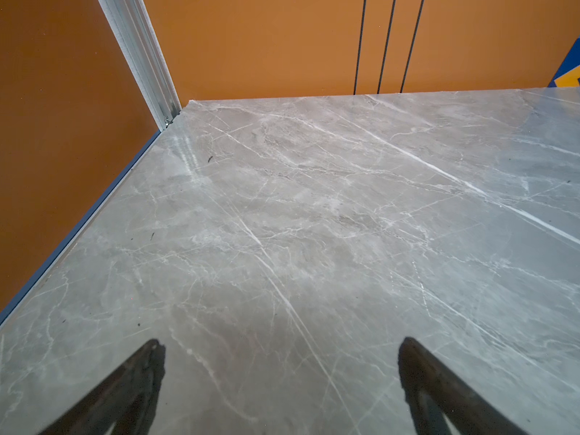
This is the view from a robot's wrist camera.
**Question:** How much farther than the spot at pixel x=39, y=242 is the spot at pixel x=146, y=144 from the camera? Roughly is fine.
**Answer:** 0.16 metres more distance.

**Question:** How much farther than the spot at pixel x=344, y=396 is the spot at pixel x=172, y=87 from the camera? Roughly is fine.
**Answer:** 0.29 metres more distance.

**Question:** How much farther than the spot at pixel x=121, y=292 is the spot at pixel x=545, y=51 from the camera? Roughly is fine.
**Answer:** 0.15 metres more distance.

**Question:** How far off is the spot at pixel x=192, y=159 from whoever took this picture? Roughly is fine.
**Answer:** Somewhere near 0.31 metres.

